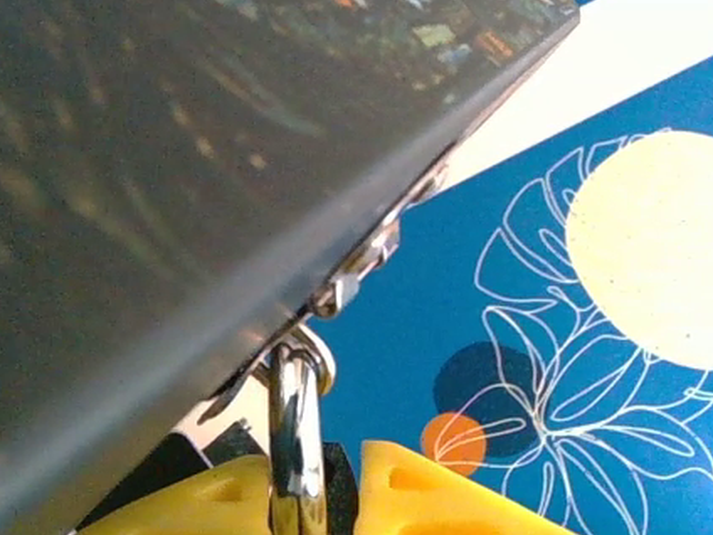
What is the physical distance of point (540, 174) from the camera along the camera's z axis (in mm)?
714

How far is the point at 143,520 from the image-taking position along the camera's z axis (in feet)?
0.236

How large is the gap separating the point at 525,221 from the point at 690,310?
0.181m

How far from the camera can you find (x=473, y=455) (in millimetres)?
665

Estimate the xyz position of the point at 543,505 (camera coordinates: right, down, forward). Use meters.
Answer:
(0.178, 0.227, 0.652)

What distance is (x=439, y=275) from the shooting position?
69.9 centimetres

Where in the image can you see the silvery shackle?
(300, 423)

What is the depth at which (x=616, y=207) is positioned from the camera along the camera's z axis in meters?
0.704

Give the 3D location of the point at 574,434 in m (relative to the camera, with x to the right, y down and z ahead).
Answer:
(0.210, 0.162, 0.663)

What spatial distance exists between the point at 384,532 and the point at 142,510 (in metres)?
0.027

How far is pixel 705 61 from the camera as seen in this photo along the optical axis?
73.5 centimetres

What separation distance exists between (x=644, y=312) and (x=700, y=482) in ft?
0.539

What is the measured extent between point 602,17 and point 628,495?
0.504 m

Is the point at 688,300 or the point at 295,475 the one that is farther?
the point at 688,300

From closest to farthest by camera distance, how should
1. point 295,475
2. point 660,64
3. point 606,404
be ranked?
1. point 295,475
2. point 606,404
3. point 660,64

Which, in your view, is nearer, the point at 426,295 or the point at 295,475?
the point at 295,475

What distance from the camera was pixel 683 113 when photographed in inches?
28.44

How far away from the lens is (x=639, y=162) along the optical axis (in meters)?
0.713
